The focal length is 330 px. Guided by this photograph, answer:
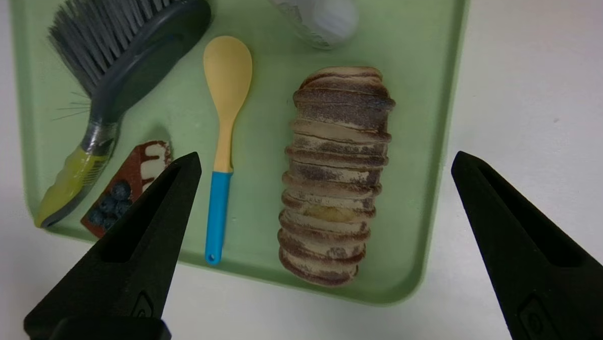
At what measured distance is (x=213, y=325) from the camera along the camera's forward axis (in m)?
0.302

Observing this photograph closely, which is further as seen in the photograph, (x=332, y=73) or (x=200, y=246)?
(x=200, y=246)

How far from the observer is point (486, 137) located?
0.734 ft

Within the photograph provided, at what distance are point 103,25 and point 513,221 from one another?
10.81 inches

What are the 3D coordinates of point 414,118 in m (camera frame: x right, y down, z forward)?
(0.079, -0.036, 0.231)

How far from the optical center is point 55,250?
34.0cm

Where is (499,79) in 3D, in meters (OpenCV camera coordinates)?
(0.131, -0.060, 0.218)

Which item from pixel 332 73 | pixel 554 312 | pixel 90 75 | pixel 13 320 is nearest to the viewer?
pixel 554 312

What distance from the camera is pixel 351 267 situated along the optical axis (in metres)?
0.224

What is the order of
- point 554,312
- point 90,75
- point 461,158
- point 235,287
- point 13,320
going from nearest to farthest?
point 554,312 → point 461,158 → point 90,75 → point 235,287 → point 13,320

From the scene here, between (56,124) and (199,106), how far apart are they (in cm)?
15.7

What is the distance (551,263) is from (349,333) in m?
0.222

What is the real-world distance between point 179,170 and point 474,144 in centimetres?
20.0

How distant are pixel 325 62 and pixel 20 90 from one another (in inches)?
11.65

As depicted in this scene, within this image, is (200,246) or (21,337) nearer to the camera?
(200,246)

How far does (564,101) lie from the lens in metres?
0.210

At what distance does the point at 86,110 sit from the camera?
0.990 feet

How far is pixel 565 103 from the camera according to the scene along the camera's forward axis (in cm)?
21.0

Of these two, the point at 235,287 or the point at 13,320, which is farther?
the point at 13,320

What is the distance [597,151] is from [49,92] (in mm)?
445

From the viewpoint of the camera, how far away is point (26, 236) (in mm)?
348

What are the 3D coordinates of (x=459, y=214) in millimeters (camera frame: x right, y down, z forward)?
(113, 32, 234)

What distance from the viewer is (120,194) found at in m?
0.245
